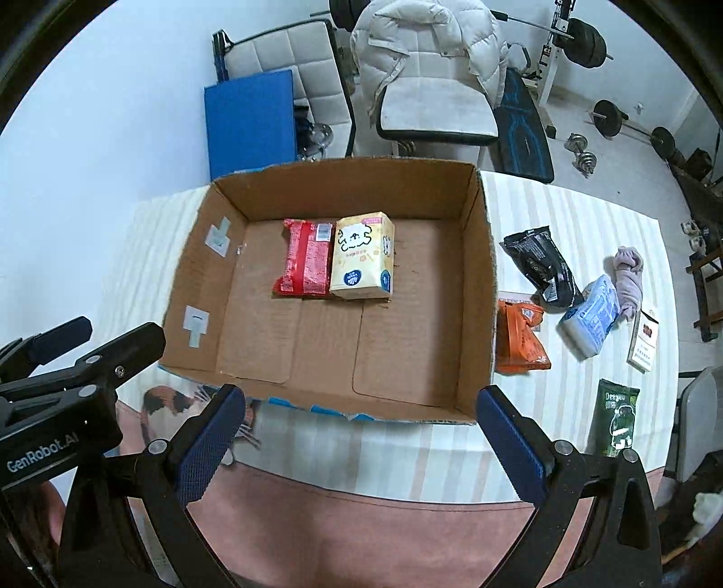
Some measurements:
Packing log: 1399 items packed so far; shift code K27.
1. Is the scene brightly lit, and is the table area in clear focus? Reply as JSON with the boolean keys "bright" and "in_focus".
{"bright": true, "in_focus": true}
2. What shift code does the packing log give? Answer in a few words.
Shift code K27
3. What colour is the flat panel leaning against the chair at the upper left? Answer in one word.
Blue
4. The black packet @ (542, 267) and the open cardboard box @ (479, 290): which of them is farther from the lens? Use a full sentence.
Checking the black packet @ (542, 267) against the open cardboard box @ (479, 290), the farther from the camera turns out to be the black packet.
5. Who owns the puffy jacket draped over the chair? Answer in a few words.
Can't tell from the photo.
